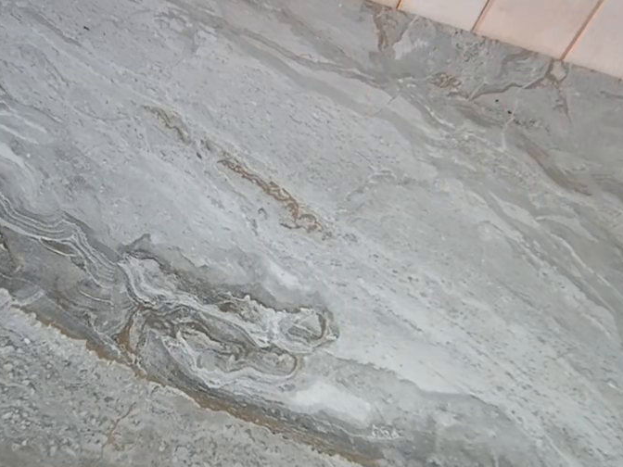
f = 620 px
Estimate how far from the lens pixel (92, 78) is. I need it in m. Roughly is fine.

0.35 metres

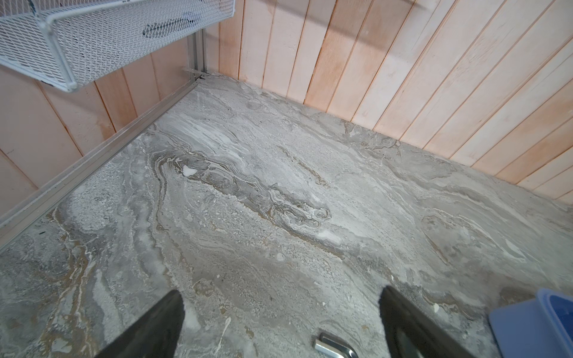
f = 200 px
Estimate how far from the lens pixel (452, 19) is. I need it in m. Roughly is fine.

0.39 metres

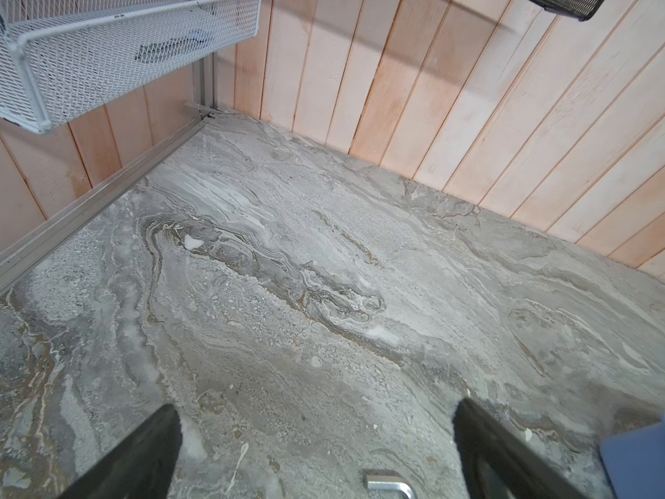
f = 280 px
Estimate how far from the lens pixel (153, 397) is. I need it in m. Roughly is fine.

0.20 metres

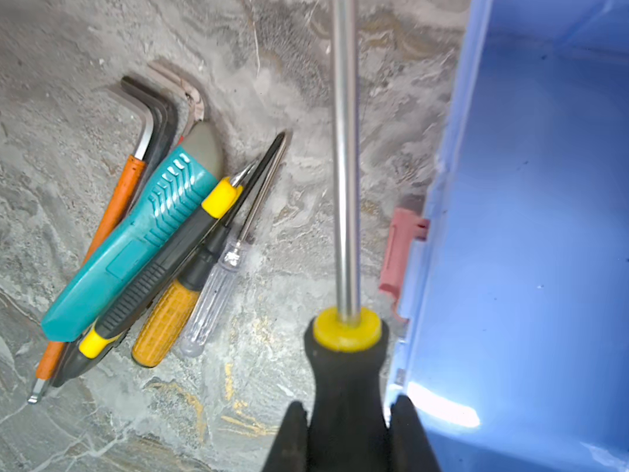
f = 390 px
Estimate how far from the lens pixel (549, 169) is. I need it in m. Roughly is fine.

0.21 metres

